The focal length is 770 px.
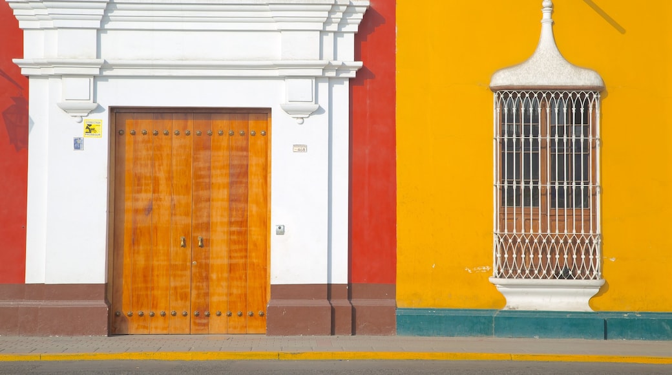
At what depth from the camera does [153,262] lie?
9195mm

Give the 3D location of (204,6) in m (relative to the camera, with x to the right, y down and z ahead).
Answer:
(-1.56, -2.15, 9.07)

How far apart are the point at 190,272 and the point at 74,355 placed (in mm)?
1748

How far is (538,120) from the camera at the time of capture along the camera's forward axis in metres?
9.27

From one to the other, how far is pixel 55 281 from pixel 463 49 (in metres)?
5.59

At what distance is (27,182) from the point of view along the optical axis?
904cm

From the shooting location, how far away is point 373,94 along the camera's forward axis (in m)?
9.30

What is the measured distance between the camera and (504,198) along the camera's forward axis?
30.4 feet

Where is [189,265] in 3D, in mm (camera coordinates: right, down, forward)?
(-1766, 936, 9195)

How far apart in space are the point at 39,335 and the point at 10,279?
761mm

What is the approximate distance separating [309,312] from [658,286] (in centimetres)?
421

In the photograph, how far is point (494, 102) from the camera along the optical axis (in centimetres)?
927

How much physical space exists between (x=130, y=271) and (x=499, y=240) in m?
4.44

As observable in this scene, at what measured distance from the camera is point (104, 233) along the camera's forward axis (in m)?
9.00

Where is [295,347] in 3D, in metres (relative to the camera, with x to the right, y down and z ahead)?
(-0.44, 1.75, 8.39)

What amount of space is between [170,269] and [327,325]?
2.00 meters

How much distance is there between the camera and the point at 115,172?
920 centimetres

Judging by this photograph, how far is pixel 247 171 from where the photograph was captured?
30.4 feet
